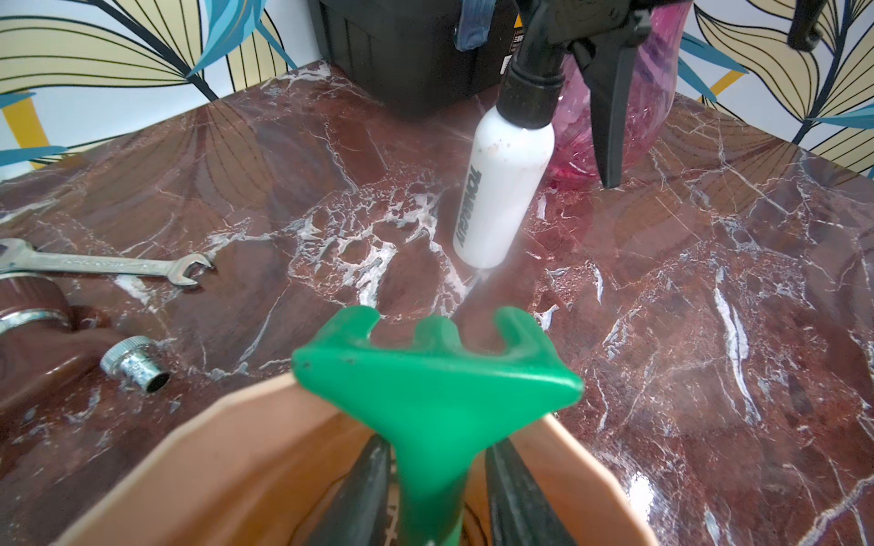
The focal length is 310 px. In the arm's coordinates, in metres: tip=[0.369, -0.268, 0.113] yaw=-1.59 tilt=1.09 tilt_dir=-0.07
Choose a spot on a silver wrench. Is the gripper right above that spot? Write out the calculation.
Silver wrench: at (110, 264)
Where the gripper would land: (436, 444)
Offset right in the image ≈ -0.223 m
Offset up in the image ≈ 0.115 m
Image right, in the arm's axes = (cos(yaw), sin(yaw)) = (cos(-1.59), sin(-1.59)) = (-0.019, -1.000)
Image up, in the arm's axes = (-sin(yaw), cos(yaw)) = (1.000, -0.019)
Move = offset right * image right + offset up * image up = -0.223 * (-0.019, -1.000) + 0.115 * (1.000, -0.019) = (0.119, 0.221) m
Goal = tip + move = (0.369, -0.268) + (0.119, 0.221) = (0.488, -0.047) m
Distance to move = sqrt(0.119^2 + 0.221^2) = 0.251 m
Lined up (within 0.02 m)? 0.251 >= 0.02, so no
